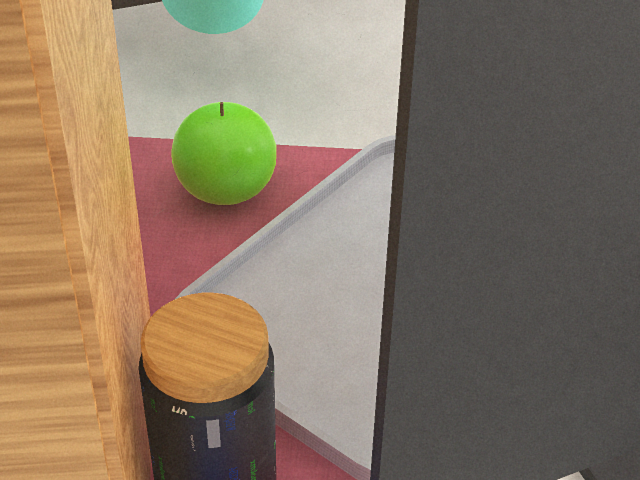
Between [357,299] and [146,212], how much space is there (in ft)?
0.557

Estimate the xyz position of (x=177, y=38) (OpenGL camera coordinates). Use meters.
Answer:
(-0.120, 0.169, -0.988)

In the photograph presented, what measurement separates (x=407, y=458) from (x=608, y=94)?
0.186 meters

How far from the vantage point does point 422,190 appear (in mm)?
397

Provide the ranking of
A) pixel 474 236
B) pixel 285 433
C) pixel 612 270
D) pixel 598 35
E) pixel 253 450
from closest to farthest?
pixel 598 35 → pixel 474 236 → pixel 612 270 → pixel 253 450 → pixel 285 433

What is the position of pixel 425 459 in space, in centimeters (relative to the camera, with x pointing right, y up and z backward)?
(4.6, -9.5, -51.2)

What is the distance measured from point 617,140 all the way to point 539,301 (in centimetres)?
7.8

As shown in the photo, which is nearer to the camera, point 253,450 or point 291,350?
point 253,450

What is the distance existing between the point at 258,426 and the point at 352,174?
0.315 meters

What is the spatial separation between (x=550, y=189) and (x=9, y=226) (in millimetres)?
191

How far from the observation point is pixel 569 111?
1.319ft

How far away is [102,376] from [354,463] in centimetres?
23.8

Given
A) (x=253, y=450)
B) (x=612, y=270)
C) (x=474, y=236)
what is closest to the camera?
(x=474, y=236)

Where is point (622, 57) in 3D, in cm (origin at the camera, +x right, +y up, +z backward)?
(10.2, 6.1, -39.5)

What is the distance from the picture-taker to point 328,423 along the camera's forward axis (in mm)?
693

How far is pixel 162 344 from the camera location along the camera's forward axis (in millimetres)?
558

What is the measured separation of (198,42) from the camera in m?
0.984

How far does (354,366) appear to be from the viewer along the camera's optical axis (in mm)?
725

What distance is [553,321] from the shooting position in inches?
19.01

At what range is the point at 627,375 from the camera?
0.537 metres

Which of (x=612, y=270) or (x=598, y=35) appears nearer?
(x=598, y=35)

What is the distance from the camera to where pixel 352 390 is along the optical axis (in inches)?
28.00
